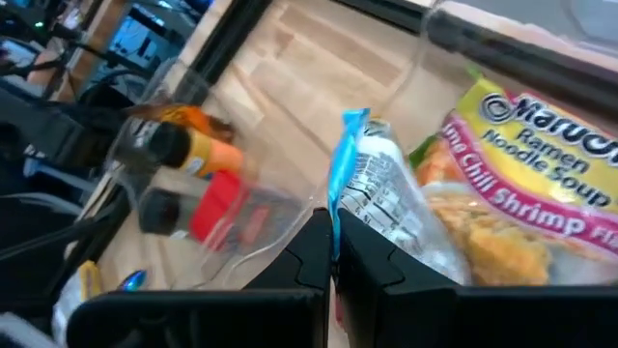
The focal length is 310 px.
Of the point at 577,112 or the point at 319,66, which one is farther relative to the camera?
the point at 319,66

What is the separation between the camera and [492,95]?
0.629ft

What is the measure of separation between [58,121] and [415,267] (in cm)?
53.4

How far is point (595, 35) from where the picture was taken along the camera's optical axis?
201 millimetres

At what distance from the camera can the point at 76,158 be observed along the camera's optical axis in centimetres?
44.6

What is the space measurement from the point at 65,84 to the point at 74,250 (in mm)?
999

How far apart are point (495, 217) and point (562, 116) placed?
6.5 cm

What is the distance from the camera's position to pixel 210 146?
1.136 feet

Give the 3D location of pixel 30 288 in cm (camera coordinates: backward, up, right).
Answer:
(-61.7, -23.1, -54.8)

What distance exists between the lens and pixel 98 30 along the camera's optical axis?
3.977 feet

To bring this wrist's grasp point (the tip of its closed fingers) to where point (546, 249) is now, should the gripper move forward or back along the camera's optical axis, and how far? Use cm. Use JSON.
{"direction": "forward", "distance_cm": 4.6}

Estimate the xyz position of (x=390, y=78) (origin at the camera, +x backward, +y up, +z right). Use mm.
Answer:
(-299, 88, 79)

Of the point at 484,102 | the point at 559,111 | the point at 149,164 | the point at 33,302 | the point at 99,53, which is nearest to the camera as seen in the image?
the point at 559,111

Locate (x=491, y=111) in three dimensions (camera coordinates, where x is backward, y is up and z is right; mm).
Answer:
(-190, 37, 112)

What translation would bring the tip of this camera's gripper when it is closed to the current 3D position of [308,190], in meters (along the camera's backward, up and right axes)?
(-0.212, -0.001, -0.009)

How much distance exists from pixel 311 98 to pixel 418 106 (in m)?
0.129

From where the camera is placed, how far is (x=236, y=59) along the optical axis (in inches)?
19.16

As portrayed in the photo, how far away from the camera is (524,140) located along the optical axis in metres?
0.177

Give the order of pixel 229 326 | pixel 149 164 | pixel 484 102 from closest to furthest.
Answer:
pixel 229 326, pixel 484 102, pixel 149 164

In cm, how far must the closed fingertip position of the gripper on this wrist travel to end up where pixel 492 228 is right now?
11.0

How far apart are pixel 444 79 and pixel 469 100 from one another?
7.2cm

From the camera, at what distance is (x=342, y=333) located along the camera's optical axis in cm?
25.2

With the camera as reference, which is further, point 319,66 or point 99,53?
point 99,53

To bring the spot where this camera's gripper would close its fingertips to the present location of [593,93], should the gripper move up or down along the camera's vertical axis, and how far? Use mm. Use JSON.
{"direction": "up", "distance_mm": 62}

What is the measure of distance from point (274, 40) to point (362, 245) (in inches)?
16.34

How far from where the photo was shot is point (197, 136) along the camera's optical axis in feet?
1.109

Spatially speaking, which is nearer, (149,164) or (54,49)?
(149,164)
